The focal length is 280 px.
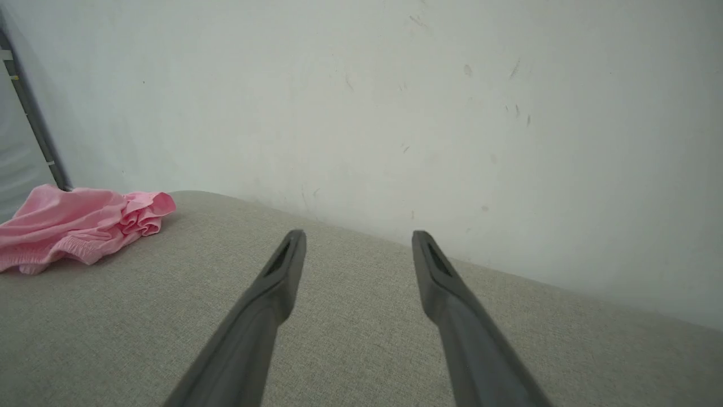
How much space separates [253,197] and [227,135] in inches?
6.35

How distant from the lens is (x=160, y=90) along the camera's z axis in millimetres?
699

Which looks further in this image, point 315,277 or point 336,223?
point 336,223

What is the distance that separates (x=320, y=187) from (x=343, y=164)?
8.7 cm

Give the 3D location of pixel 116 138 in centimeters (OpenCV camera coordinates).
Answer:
(-78.6, -20.9, 88.0)

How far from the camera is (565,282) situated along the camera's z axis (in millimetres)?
451

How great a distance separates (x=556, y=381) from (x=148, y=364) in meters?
0.358

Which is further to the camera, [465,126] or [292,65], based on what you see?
[292,65]

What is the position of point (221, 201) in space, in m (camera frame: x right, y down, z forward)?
(-0.281, -0.003, 0.567)

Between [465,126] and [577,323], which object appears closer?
[577,323]

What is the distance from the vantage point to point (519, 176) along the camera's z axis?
417 mm

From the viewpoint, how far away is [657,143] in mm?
328

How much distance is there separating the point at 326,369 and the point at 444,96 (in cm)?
38.7

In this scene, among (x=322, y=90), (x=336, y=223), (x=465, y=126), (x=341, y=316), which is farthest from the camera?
(x=336, y=223)

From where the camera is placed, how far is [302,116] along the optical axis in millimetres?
546

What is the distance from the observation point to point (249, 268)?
0.353m

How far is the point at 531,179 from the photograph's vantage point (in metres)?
0.411

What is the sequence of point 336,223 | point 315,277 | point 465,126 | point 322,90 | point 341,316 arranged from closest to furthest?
point 341,316
point 315,277
point 465,126
point 322,90
point 336,223

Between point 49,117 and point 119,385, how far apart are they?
4.614ft

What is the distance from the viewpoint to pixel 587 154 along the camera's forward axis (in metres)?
0.368

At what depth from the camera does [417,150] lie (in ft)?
1.547

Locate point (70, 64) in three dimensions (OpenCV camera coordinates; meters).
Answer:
(-0.914, -0.441, 0.832)

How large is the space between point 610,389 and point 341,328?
24.5cm
